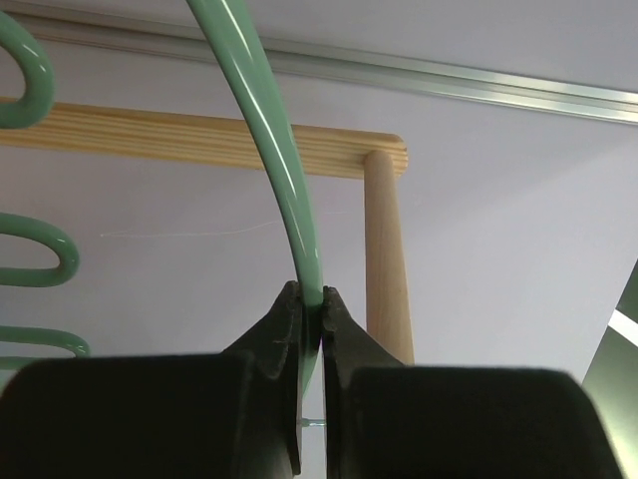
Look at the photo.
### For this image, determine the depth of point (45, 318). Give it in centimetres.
53.6 cm

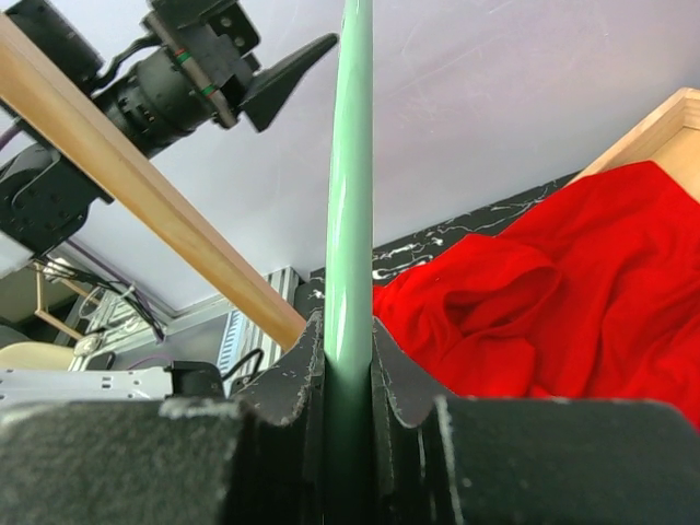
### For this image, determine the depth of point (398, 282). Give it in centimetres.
52.3 cm

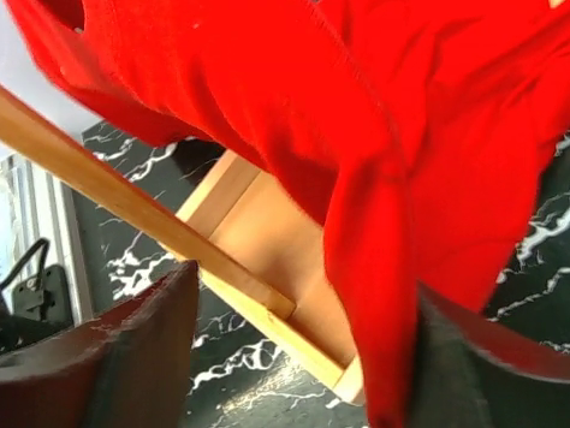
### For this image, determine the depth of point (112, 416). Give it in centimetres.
8.2 cm

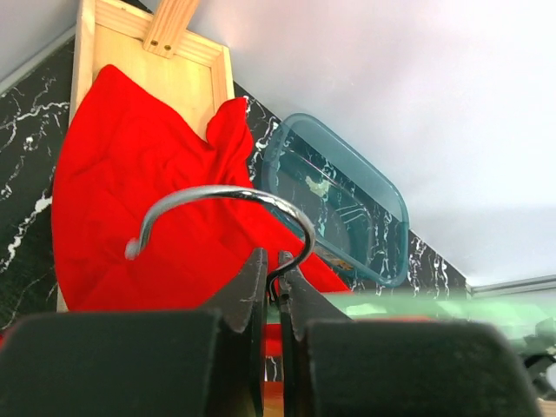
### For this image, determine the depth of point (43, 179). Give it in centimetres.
40.9 cm

